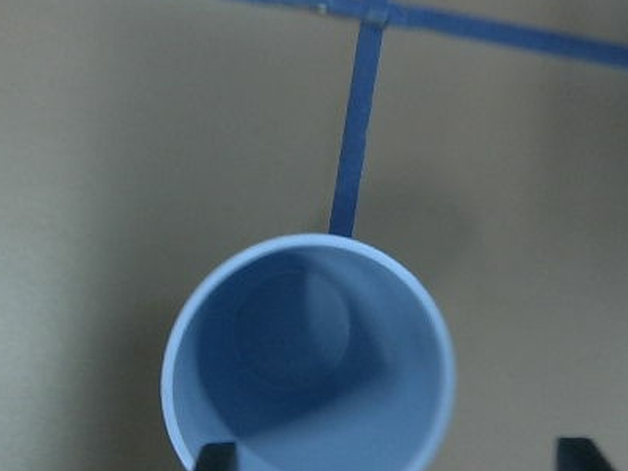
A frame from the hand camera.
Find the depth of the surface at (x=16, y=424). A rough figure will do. 28 cm
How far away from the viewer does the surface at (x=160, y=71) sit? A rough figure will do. 27 cm
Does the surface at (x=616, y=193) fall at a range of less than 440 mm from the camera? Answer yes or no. yes
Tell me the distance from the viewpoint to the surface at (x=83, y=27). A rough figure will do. 27 cm
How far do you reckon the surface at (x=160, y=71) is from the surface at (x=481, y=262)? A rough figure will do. 14 cm
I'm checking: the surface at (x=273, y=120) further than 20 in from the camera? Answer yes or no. no
